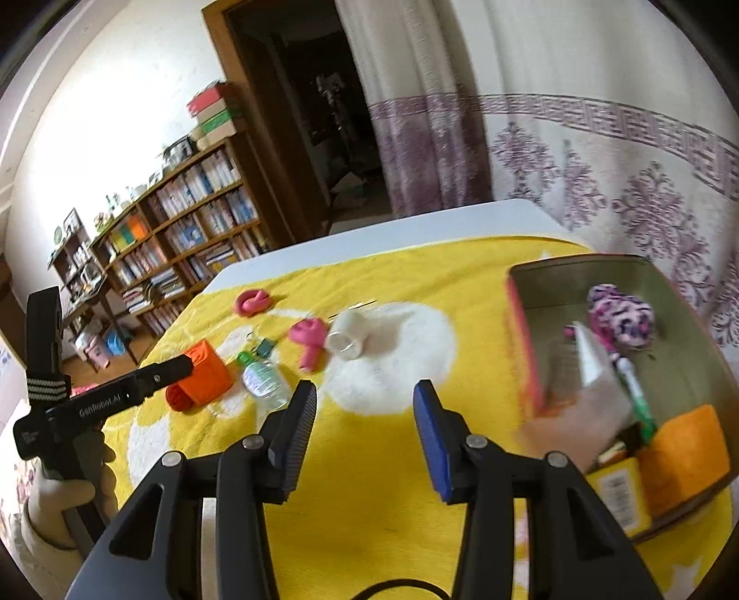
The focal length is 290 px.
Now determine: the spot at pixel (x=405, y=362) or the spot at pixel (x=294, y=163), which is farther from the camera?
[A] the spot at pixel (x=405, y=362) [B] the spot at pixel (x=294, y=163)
B
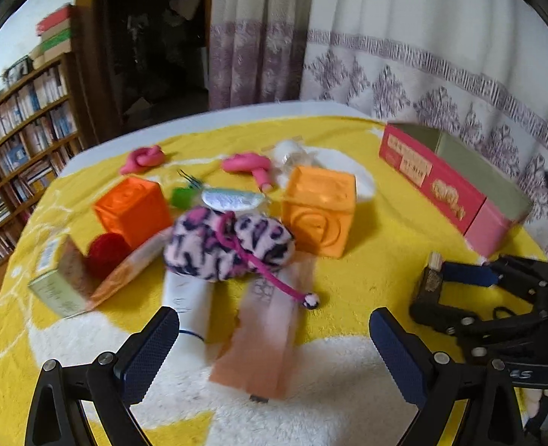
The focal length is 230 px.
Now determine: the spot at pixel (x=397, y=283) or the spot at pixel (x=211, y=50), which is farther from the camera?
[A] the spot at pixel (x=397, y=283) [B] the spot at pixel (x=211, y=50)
B
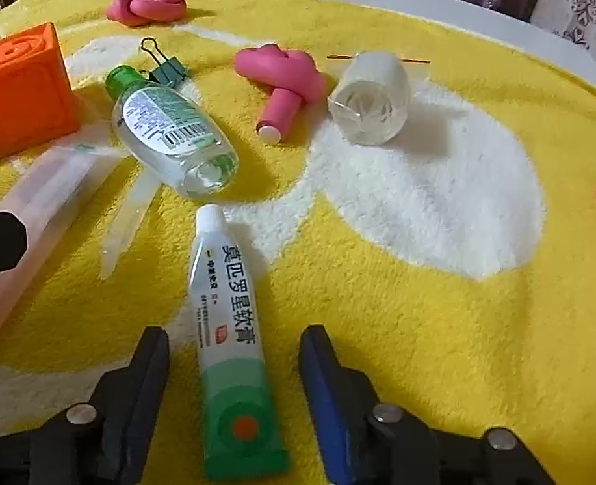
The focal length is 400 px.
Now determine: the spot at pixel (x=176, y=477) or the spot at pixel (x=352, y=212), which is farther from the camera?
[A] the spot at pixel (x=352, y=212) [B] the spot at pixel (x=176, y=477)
A
